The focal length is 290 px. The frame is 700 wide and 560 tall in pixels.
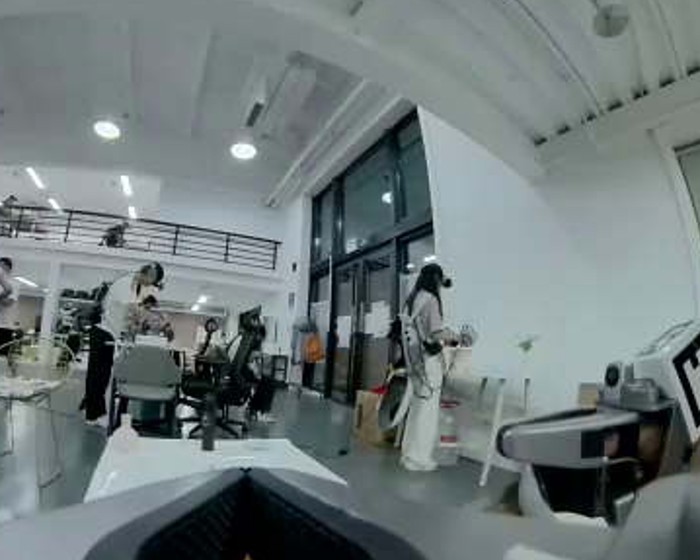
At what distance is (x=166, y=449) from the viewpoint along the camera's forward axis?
0.642 metres

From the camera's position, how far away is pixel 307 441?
244.9cm

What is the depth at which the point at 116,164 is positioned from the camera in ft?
18.159

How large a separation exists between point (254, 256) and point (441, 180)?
4676 mm

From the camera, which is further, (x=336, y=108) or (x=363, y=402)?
(x=336, y=108)

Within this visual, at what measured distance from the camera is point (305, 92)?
4.969m

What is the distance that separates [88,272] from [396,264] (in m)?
6.109

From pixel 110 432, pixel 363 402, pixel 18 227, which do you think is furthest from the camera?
pixel 18 227

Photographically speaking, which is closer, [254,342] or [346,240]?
[254,342]

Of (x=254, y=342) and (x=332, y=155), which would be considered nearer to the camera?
(x=254, y=342)

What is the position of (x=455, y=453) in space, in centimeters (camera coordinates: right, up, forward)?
(94.8, -137.2, 225.8)

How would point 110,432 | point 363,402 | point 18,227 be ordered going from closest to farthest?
point 110,432, point 363,402, point 18,227

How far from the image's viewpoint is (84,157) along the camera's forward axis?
4.950 m

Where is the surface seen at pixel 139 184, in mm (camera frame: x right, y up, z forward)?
(-5210, 2741, 6286)

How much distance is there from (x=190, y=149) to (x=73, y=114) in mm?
2715

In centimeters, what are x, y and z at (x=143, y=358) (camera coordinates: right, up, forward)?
(-124.9, -46.3, 145.7)

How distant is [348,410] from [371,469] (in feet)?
7.808

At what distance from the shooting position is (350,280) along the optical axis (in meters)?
5.556

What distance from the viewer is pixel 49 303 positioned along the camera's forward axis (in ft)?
12.240

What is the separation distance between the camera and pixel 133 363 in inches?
55.94

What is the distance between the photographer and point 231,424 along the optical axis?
2378mm

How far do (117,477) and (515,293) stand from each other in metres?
3.038

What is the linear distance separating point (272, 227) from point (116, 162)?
13.966 feet
